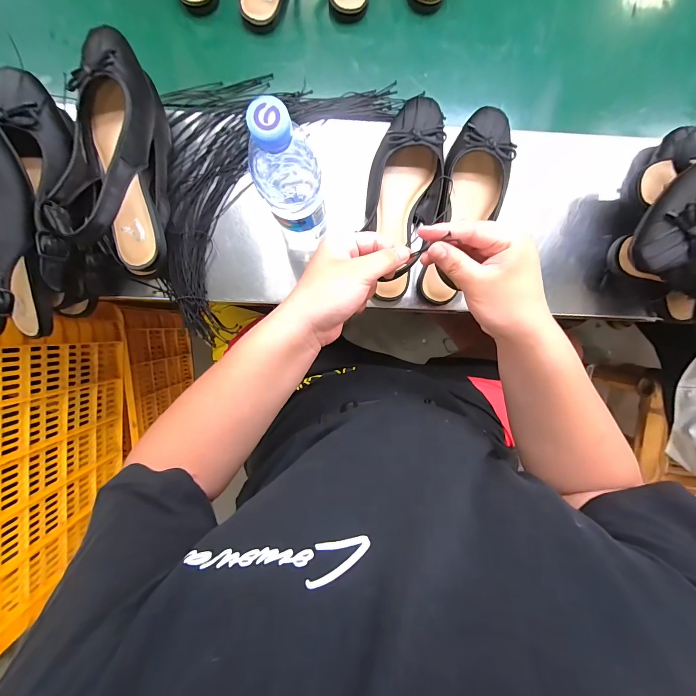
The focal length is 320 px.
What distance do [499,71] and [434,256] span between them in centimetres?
36.7

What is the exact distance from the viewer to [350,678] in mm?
136

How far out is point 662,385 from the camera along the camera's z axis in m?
0.727

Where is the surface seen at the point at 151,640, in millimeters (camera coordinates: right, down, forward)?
(-94, 140, 153)

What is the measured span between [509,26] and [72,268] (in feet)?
2.120

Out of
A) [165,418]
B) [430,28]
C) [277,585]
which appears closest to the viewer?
[277,585]

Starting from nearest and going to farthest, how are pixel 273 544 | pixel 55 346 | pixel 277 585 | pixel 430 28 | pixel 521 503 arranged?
pixel 277 585 < pixel 273 544 < pixel 521 503 < pixel 430 28 < pixel 55 346

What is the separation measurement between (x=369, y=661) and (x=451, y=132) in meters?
0.546

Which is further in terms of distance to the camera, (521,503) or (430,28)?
(430,28)

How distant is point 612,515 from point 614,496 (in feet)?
0.078

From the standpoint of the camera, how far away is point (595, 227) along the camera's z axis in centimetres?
44.7

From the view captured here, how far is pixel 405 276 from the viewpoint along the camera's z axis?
1.366ft

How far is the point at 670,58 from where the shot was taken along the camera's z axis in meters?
0.447

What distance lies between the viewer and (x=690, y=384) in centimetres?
67.6

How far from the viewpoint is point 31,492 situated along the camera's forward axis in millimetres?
598

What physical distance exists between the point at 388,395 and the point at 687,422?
723 mm

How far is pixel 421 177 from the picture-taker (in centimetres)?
41.9

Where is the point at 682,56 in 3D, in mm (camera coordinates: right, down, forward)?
(480, -417, 458)

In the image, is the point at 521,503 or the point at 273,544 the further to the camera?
the point at 521,503

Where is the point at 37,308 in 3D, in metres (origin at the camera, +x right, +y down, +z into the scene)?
(-0.348, -0.045, 0.358)

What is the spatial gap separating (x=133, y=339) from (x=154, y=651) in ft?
2.843

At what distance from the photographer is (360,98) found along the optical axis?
0.438 metres

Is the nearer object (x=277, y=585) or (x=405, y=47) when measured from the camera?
(x=277, y=585)
